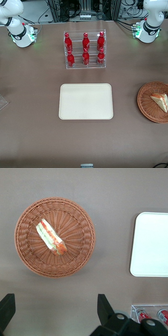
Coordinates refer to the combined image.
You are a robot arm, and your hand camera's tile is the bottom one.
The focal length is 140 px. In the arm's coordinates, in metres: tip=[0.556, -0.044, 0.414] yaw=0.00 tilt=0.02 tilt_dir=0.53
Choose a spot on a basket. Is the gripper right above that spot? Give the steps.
Basket: pixel (77, 256)
Where the gripper would land: (62, 251)
Error right in the picture ≈ 0.060 m
Error up in the picture ≈ -0.032 m
Picture right, in the arm's axes = (cos(yaw), sin(yaw)) = (cos(0.00), sin(0.00)) = (1.000, 0.000)
Picture up, in the arm's axes = (-sin(yaw), cos(yaw)) = (0.000, 1.000)
Move = error right · picture right + error up · picture up = 0.060 · (1.000, 0.000) + (-0.032) · (0.000, 1.000) = (0.060, -0.032) m
New position = tip + move = (0.556, -0.044) + (0.060, -0.032) = (0.616, -0.076) m
Distance to move = √(0.060² + (-0.032)²) = 0.068 m
Lined up (within 0.02 m)? 0.068 ≥ 0.02, so no
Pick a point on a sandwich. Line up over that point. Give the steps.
Sandwich: pixel (51, 237)
Where the gripper would land: (62, 251)
Error right in the picture ≈ -0.033 m
Error up in the picture ≈ 0.052 m
Picture right, in the arm's axes = (cos(yaw), sin(yaw)) = (cos(0.00), sin(0.00)) = (1.000, 0.000)
Picture up, in the arm's axes = (-sin(yaw), cos(yaw)) = (0.000, 1.000)
Move = error right · picture right + error up · picture up = -0.033 · (1.000, 0.000) + 0.052 · (0.000, 1.000) = (-0.033, 0.052) m
New position = tip + move = (0.556, -0.044) + (-0.033, 0.052) = (0.523, 0.008) m
Distance to move = √((-0.033)² + 0.052²) = 0.062 m
Lined up already (within 0.02 m)? 0.062 ≥ 0.02, so no
